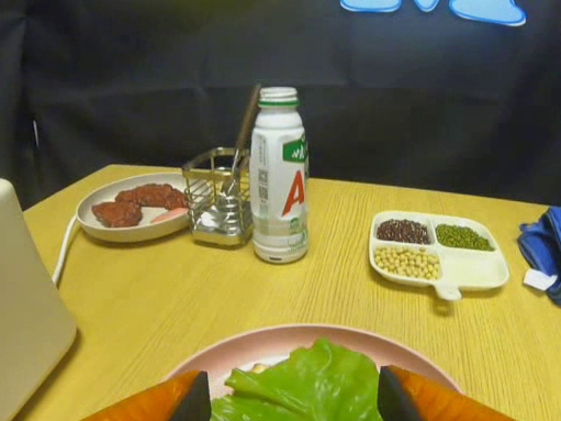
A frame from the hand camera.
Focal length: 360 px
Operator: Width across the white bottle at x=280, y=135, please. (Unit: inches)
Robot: 2.0 in
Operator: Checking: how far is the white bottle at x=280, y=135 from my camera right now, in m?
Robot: 0.306 m
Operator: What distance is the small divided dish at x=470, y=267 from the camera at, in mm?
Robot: 349 mm
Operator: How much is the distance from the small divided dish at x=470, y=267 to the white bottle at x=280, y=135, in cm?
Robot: 24.6 cm
